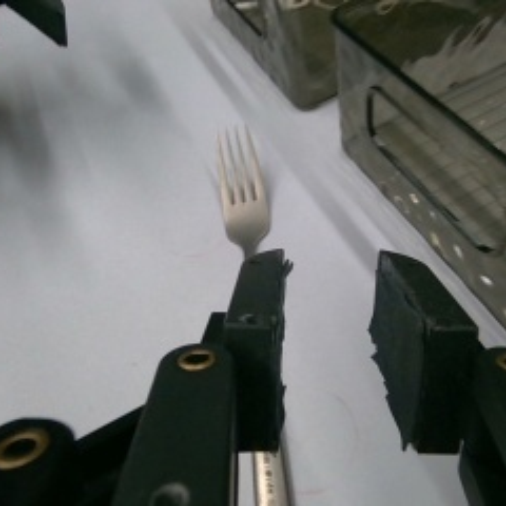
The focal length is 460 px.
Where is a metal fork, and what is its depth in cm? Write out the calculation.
Position in the image: (243, 192)
Endpoints: (221, 197), (265, 188)
Size in the image = √((265 − 221)² + (197 − 188)²) = 45 px
Physical size ≈ 2.4 cm
Depth = focal length × physical size / size in the image = 460 × 2.4 / 45 = 24.5 cm
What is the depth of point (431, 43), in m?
0.24
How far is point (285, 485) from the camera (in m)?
0.17
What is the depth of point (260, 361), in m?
0.07
